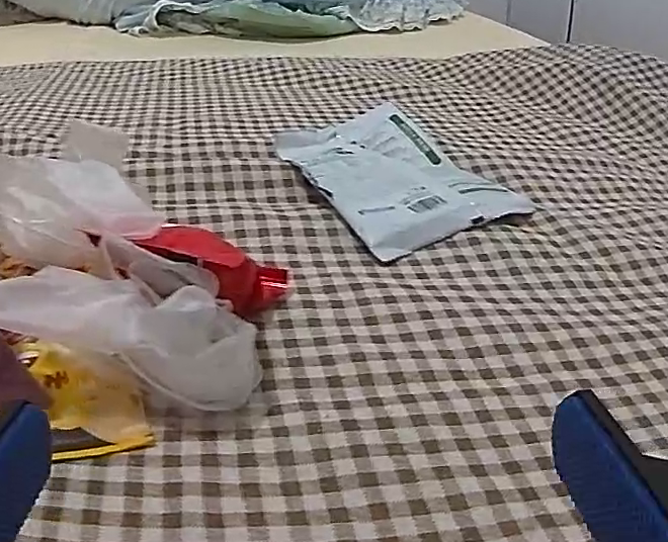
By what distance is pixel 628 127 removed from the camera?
570 millimetres

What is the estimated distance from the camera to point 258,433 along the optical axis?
21.7cm

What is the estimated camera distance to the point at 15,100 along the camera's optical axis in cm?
56.5

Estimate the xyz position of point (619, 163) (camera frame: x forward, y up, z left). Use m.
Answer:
(0.470, 0.085, -0.236)

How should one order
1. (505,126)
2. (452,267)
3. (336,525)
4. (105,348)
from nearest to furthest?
(336,525), (105,348), (452,267), (505,126)

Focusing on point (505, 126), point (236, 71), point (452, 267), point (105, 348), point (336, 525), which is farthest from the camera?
point (236, 71)

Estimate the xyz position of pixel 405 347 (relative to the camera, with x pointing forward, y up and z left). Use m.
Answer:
(0.266, -0.033, -0.031)

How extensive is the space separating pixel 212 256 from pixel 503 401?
0.125 m

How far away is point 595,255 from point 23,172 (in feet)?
1.010

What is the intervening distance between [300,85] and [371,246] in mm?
379

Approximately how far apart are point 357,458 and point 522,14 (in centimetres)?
204.2

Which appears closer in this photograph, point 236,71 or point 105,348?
point 105,348

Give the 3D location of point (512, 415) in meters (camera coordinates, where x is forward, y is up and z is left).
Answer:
(0.228, -0.056, -0.068)

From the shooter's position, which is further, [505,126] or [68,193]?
[505,126]

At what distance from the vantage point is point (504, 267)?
331 mm

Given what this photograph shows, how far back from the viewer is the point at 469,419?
226mm

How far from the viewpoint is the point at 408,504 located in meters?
0.189

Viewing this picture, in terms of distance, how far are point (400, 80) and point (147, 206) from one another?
507mm

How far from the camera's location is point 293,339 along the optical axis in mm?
267

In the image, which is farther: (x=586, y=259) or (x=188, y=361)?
(x=586, y=259)

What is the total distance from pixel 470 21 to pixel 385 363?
1.123 m

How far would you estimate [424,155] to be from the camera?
44.4cm

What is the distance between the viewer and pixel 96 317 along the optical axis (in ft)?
0.683
